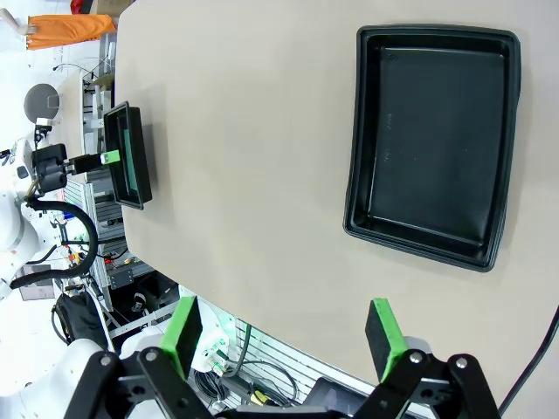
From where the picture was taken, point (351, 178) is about 10.6 inches away.
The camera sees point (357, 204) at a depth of 10.9 inches.
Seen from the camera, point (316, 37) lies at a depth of 11.4 inches.
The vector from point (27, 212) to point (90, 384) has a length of 98.6 inches.
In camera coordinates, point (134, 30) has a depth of 20.5 inches.
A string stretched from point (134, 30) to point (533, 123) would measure 27.0 inches.
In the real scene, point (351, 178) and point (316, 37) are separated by 6.3 inches, point to point.
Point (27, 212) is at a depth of 70.6 inches.
